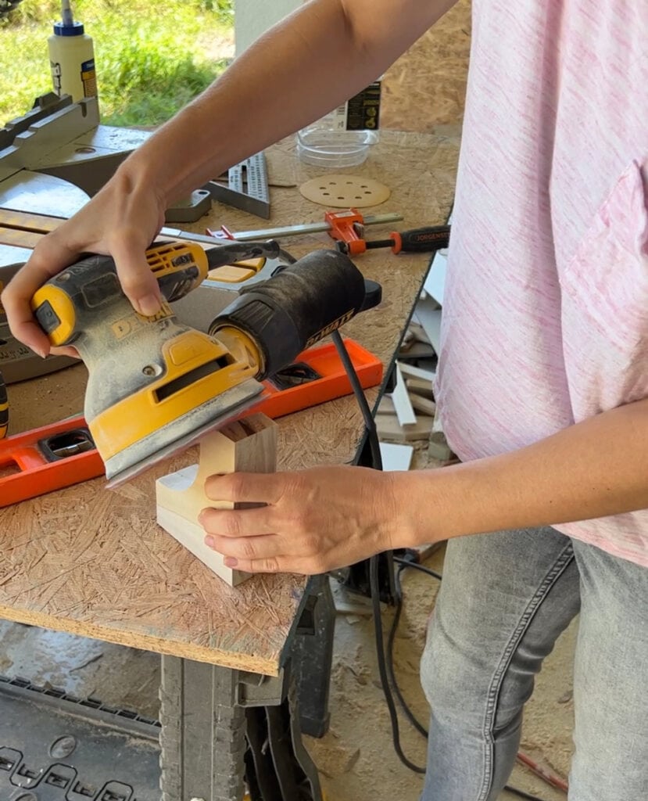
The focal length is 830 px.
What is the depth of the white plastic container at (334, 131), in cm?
155.6
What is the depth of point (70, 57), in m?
1.447
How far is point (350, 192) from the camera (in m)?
1.425
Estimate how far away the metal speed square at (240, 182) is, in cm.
138.0
